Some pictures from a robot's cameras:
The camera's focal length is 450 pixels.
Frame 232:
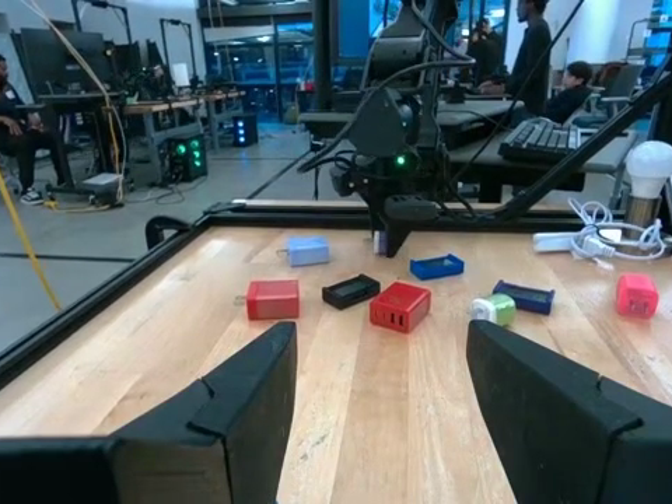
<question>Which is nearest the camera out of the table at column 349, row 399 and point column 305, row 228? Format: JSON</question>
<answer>{"result": "table at column 349, row 399"}</answer>
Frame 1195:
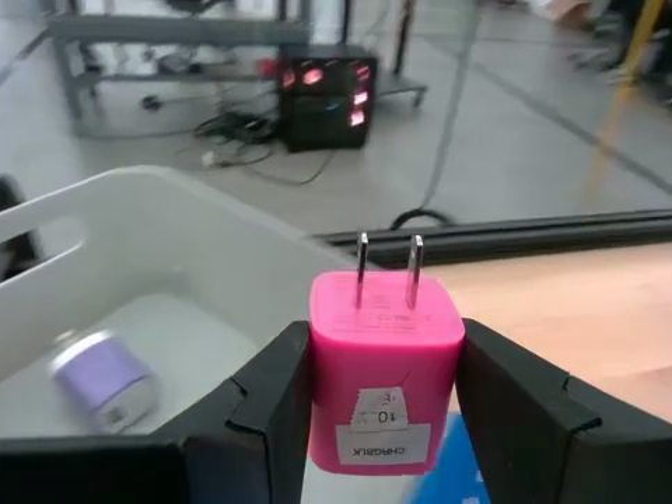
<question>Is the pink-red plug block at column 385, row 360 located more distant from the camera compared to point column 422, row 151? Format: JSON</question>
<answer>{"result": false}</answer>
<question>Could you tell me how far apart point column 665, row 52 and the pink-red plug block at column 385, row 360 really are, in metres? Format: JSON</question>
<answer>{"result_m": 4.986}</answer>
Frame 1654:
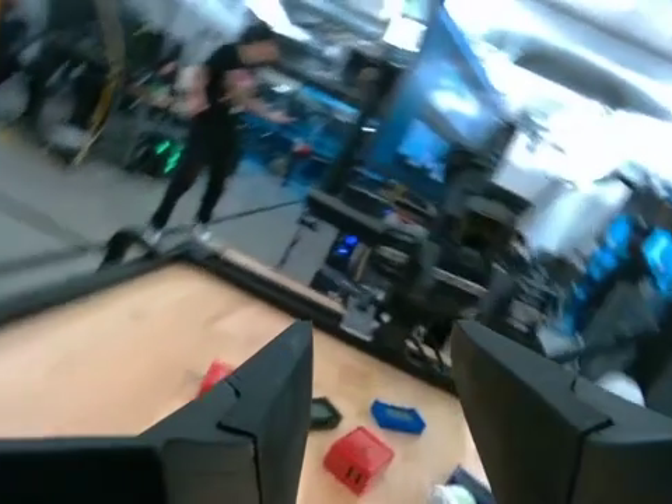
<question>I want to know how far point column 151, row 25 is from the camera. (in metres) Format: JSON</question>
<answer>{"result_m": 4.423}</answer>
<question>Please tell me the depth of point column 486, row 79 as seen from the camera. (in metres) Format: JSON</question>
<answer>{"result_m": 1.327}</answer>
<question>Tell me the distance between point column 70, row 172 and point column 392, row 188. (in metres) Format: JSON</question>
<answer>{"result_m": 3.507}</answer>
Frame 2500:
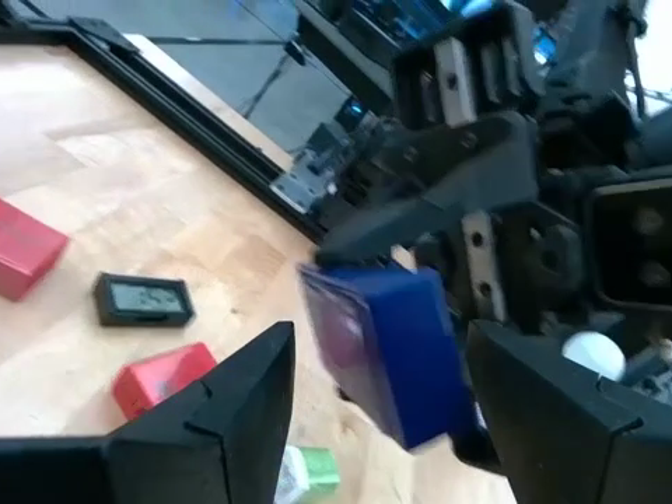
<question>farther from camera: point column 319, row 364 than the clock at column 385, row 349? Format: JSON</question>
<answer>{"result": true}</answer>
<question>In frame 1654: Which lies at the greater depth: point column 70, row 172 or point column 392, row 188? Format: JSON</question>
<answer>{"result": "point column 70, row 172"}</answer>
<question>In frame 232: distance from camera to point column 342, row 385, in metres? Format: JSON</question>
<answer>{"result_m": 0.385}</answer>
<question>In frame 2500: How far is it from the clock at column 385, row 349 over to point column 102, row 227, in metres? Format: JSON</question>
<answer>{"result_m": 0.325}</answer>
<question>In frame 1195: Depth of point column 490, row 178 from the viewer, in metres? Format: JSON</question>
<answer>{"result_m": 2.368}</answer>
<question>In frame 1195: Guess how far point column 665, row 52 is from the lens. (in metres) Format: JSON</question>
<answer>{"result_m": 3.835}</answer>
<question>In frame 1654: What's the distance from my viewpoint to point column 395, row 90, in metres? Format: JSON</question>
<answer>{"result_m": 1.099}</answer>
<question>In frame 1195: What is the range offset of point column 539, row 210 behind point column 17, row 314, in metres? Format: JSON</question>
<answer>{"result_m": 1.930}</answer>
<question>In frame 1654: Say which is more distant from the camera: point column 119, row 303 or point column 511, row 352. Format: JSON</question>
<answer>{"result": "point column 119, row 303"}</answer>
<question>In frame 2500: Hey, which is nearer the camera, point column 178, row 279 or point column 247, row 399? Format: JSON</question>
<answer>{"result": "point column 247, row 399"}</answer>
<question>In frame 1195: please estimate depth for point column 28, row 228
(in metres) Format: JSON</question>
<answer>{"result_m": 0.207}</answer>
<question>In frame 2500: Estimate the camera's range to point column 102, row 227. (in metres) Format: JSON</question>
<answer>{"result_m": 0.353}</answer>
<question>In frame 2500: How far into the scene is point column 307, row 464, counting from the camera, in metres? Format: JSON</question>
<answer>{"result_m": 0.277}</answer>
